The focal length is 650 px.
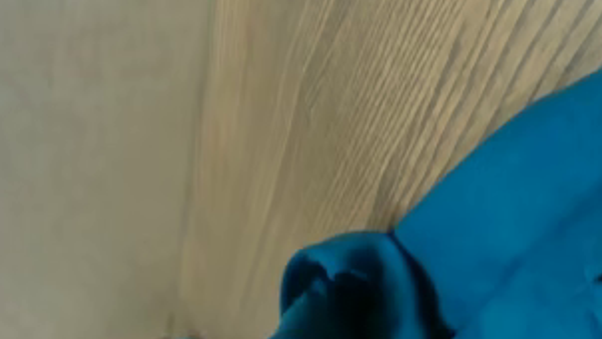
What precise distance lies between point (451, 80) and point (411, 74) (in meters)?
0.033

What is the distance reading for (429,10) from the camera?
1.003 feet

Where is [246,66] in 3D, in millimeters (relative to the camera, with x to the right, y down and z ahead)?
(-41, -82, 542)

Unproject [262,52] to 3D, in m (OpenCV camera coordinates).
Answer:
(-0.026, -0.087, 0.505)

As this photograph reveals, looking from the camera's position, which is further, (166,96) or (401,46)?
(166,96)

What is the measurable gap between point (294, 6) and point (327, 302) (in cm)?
20.3

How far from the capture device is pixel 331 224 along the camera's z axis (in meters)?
0.460

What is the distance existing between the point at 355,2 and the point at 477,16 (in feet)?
0.343

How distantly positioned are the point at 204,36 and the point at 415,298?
1.227 ft

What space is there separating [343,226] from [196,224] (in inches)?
16.03

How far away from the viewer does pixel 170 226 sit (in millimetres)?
866

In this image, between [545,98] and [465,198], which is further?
[465,198]

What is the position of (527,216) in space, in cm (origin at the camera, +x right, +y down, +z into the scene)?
(9.1, 1.9, 24.8)

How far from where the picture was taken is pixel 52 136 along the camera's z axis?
65.0 cm

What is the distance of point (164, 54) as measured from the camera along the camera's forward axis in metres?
0.616

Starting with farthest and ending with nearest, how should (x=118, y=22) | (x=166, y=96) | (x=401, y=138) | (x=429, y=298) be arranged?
1. (x=166, y=96)
2. (x=118, y=22)
3. (x=401, y=138)
4. (x=429, y=298)

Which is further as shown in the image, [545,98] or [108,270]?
[108,270]

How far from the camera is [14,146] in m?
0.643

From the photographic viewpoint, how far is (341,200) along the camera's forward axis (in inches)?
17.14

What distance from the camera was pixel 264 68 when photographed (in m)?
0.508

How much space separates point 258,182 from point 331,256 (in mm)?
243

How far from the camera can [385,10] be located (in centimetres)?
34.0

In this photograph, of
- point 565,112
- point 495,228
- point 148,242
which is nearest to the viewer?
point 565,112
